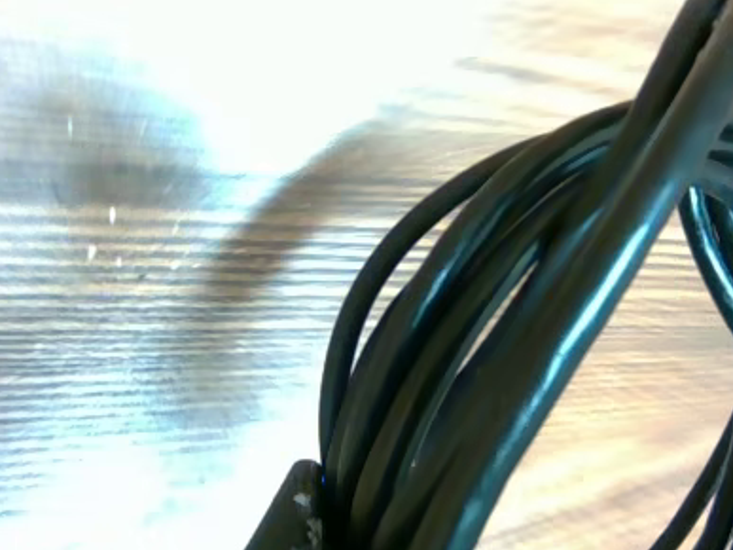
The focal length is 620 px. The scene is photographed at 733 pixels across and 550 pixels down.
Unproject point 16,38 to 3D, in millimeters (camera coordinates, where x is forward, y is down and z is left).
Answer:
(145, -56, 83)

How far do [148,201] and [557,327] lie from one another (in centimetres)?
12.4

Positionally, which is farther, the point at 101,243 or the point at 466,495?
the point at 101,243

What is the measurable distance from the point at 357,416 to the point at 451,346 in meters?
0.02

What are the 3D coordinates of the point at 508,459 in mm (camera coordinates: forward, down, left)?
(65, 20, -15)

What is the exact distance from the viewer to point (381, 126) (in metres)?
0.18

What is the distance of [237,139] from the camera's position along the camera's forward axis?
164mm

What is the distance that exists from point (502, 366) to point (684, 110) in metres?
0.04

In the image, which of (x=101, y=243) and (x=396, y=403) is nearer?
(x=396, y=403)

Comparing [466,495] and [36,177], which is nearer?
[466,495]

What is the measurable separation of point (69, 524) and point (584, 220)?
16.0cm

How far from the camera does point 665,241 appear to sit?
0.21m

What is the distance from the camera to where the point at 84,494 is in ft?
0.54

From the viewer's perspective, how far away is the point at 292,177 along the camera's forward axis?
0.17 m

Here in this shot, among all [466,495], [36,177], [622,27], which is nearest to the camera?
[466,495]

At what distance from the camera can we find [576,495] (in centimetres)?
21.8

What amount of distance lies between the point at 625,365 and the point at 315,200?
12.6 centimetres

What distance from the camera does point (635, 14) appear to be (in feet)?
0.64

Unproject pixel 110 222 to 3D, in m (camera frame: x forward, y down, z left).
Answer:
(0.158, -0.013, 0.065)

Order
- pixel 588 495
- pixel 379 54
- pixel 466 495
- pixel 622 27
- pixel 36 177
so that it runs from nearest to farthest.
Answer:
pixel 466 495, pixel 36 177, pixel 379 54, pixel 622 27, pixel 588 495

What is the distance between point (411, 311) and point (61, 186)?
4.37 inches

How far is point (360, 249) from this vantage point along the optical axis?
180 mm

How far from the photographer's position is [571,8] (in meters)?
0.19
